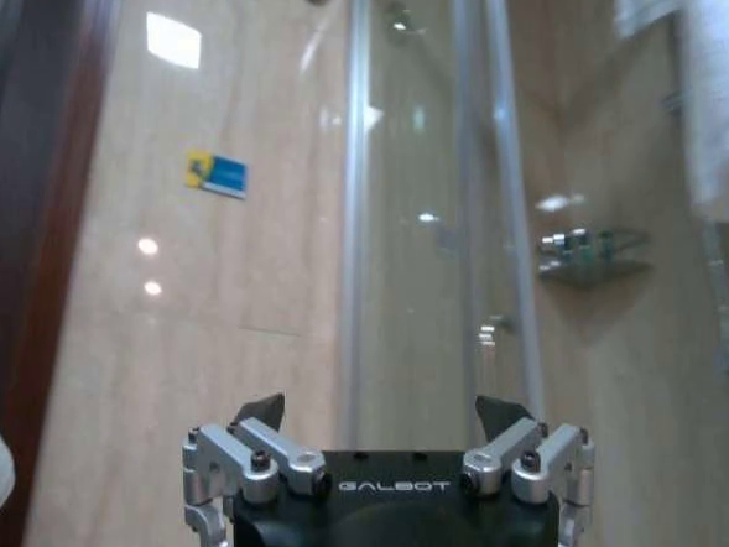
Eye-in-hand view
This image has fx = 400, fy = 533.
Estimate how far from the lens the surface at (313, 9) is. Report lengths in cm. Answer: 103.6 centimeters
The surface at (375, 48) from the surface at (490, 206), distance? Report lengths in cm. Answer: 62.7 centimeters
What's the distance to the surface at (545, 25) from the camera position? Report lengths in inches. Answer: 60.4 inches
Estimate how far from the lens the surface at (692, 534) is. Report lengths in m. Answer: 0.991 meters
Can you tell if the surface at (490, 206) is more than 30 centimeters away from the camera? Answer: Yes
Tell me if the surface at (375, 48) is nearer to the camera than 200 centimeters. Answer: Yes
